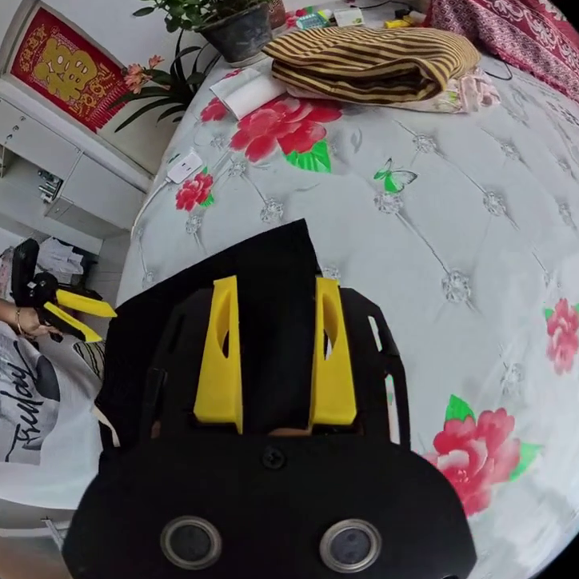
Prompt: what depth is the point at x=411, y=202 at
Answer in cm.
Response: about 17.8 centimeters

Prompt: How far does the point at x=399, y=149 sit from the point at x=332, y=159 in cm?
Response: about 7.3 centimeters

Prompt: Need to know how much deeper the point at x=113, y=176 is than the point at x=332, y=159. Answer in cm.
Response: about 96.9 centimeters

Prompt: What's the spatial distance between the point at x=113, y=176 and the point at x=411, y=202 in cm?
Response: about 186.5 centimeters

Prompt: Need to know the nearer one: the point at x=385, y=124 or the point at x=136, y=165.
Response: the point at x=385, y=124

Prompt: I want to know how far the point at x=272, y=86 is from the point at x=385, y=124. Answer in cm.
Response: about 17.7 centimeters

